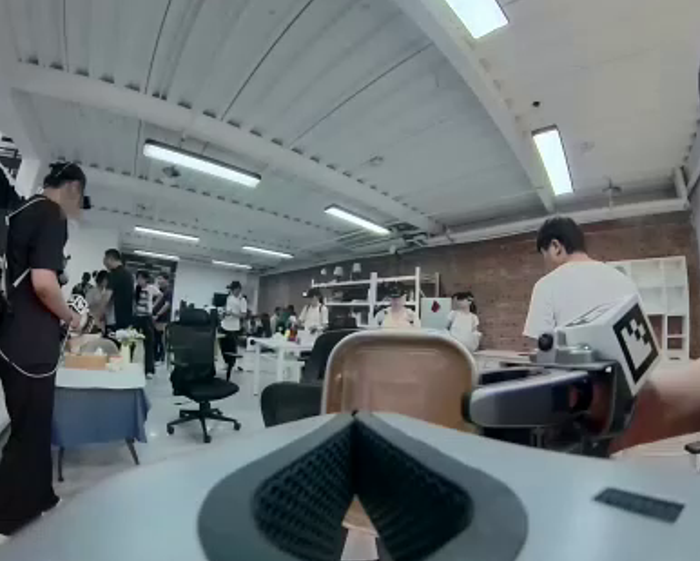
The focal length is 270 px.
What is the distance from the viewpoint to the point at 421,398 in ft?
0.642

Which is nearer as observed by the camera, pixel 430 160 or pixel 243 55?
pixel 243 55

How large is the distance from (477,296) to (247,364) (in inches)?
152.53

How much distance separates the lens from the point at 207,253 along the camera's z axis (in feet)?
15.980

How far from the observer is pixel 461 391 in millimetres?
182

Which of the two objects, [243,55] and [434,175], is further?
[434,175]

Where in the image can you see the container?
[396,380]

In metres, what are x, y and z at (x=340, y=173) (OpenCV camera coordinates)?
(-0.118, -1.281, 3.133)

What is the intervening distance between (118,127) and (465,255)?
4903 millimetres

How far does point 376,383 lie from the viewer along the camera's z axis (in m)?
0.212

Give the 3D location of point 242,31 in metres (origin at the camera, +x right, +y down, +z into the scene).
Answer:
(-0.688, -1.592, 1.314)

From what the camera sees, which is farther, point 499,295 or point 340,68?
point 499,295

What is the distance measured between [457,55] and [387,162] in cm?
161.5

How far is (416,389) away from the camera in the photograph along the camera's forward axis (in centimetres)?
19.9

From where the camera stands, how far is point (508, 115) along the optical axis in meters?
1.770

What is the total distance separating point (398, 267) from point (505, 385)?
4.834 m

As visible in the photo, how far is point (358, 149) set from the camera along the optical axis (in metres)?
2.678

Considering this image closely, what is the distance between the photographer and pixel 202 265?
493.9 cm
